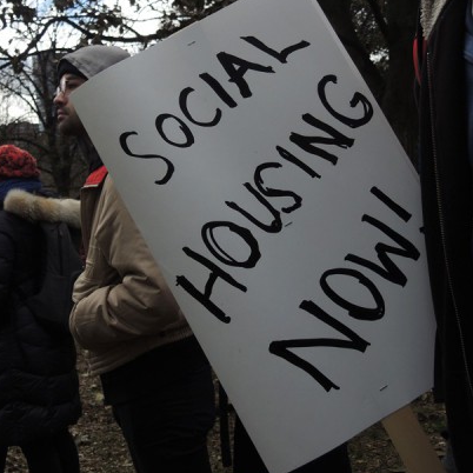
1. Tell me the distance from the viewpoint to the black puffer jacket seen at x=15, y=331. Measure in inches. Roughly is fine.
It's 153 inches away.
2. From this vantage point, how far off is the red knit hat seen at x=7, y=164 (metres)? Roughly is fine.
Estimated at 4.17 metres.
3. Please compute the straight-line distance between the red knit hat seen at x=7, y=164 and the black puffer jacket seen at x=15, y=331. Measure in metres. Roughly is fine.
About 0.61 metres, straight-line.
